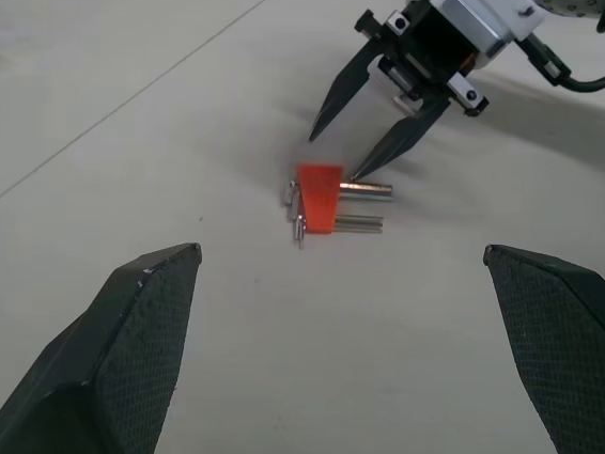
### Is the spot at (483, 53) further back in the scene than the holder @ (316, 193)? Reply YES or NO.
NO

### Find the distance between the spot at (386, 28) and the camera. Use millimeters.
Approximately 223 millimeters.

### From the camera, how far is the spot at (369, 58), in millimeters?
Maybe 237 millimeters.

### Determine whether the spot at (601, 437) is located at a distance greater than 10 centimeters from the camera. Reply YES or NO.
NO

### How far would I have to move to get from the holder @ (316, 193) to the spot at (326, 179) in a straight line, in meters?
About 0.012 meters.

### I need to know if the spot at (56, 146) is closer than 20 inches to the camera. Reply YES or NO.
YES

